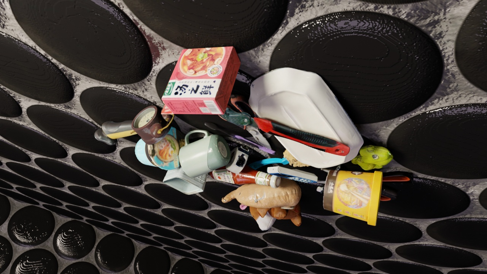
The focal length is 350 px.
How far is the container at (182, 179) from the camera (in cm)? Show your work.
Endpoints: (165, 176), (204, 186)
Actual size ≈ 11.2 cm
Size in pixels = √((204 − 165)² + (186 − 176)²) = 40 px
Distance = focal length × actual size / size in pixels = 350 × 11.2 / 40 = 98.0 cm
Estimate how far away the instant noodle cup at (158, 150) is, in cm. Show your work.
Endpoints: (135, 145), (183, 145)
Actual size ≈ 12.6 cm
Size in pixels = 183 − 135 = 48 px
Distance = focal length × actual size / size in pixels = 350 × 12.6 / 48 = 91.9 cm
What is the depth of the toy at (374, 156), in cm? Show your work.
Endpoints: (352, 159), (392, 159)
Actual size ≈ 8.7 cm
Size in pixels = 392 − 352 = 40 px
Distance = focal length × actual size / size in pixels = 350 × 8.7 / 40 = 76.1 cm
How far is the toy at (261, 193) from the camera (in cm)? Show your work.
Endpoints: (223, 197), (300, 197)
Actual size ≈ 21.2 cm
Size in pixels = 300 − 223 = 77 px
Distance = focal length × actual size / size in pixels = 350 × 21.2 / 77 = 96.4 cm
